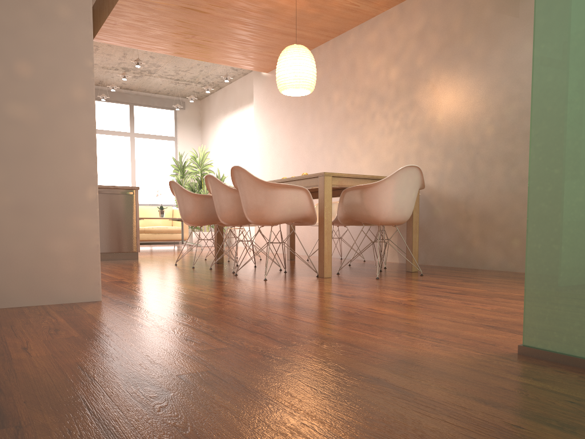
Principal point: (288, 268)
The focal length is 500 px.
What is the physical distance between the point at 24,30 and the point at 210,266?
118 inches

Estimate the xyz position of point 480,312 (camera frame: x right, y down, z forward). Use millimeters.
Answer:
(874, 202, 2298)

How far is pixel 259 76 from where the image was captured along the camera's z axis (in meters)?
8.08

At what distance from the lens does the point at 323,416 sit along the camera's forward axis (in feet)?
3.41

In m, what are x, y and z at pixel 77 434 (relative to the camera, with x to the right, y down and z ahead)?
(-0.40, 0.31, 0.95)

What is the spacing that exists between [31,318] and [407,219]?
9.28 ft

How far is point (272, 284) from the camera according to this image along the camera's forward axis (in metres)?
3.48

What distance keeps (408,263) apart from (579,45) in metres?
3.13

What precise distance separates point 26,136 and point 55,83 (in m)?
0.30

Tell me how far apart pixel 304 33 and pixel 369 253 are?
9.34ft

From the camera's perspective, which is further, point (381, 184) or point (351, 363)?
point (381, 184)

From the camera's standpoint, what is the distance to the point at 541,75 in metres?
1.46

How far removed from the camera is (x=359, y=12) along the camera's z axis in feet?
18.5

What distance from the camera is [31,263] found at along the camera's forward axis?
2.51m

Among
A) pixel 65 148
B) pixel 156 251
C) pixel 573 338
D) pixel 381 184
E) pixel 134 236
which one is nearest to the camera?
pixel 573 338

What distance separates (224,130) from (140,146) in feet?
6.49

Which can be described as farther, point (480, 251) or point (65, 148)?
point (480, 251)

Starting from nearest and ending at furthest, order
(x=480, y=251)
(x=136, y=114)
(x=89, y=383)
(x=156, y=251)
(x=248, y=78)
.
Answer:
1. (x=89, y=383)
2. (x=480, y=251)
3. (x=156, y=251)
4. (x=248, y=78)
5. (x=136, y=114)

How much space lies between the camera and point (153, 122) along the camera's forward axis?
37.3 feet

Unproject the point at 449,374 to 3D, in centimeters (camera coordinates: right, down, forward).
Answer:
(43, 28, 134)

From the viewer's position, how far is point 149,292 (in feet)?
9.95

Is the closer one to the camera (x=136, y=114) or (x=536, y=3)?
(x=536, y=3)

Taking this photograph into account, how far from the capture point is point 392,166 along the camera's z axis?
5628mm
